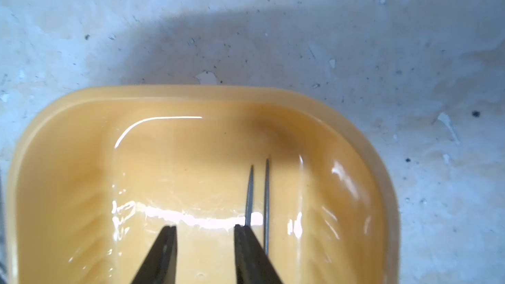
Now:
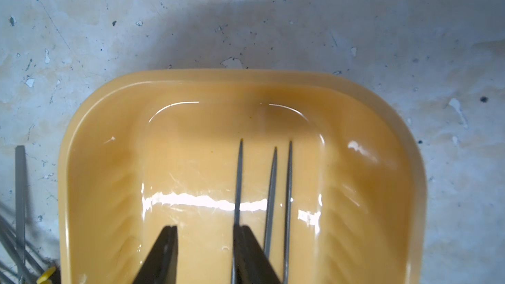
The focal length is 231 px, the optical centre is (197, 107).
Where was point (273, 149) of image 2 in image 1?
[249, 167]
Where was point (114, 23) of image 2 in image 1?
[86, 37]
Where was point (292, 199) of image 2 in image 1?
[269, 221]
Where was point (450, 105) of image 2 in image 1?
[439, 119]
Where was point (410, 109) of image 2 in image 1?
[395, 125]
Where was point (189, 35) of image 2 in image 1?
[161, 48]
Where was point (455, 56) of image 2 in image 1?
[442, 67]
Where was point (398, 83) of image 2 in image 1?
[382, 97]
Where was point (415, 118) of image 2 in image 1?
[402, 135]
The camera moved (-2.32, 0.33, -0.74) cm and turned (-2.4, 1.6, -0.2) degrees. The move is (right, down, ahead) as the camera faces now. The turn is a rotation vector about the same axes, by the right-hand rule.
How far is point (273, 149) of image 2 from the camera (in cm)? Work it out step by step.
In image 1: (249, 167)
Lens distortion: small
Corrected for the turn = (249, 167) rotated by (2.4, -1.6, 0.2) degrees = (242, 157)
Disparity in x = 242 - 273 = -31 px
Pixels from centre = 242 - 197 = 45 px
Depth = (focal length * move right - pixels from centre * move ahead) / disparity = (231 * (-2.32) - 45 * (-0.74)) / (-31) = (-535.92 - (-33.3)) / (-31) = -502.62 / (-31) = 16.2 cm
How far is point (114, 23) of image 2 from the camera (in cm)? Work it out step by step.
In image 1: (86, 37)
Lens distortion: small, but non-square pixels can throw off triangulation
Estimated depth ≈ 17.2 cm
